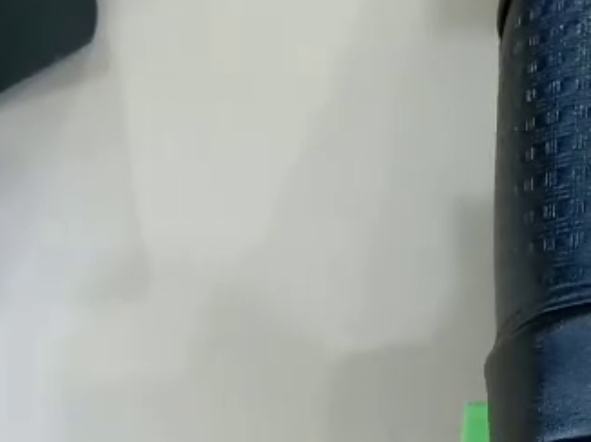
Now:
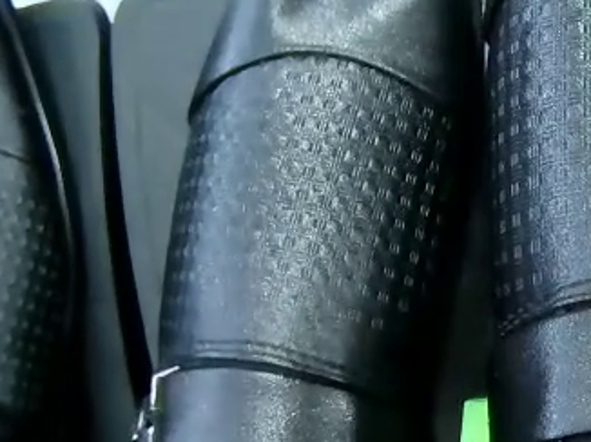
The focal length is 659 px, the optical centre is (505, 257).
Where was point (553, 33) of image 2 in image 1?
moved
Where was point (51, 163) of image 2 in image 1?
out of view
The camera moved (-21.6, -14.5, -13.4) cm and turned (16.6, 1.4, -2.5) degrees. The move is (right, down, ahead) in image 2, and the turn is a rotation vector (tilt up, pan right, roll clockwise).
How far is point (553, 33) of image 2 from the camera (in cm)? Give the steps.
In image 1: it moved, so can't triangulate
Depth by eye ≈ 11.6 cm
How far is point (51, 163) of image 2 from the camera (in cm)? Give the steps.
In image 1: out of view, so can't triangulate
Depth by eye ≈ 18.1 cm
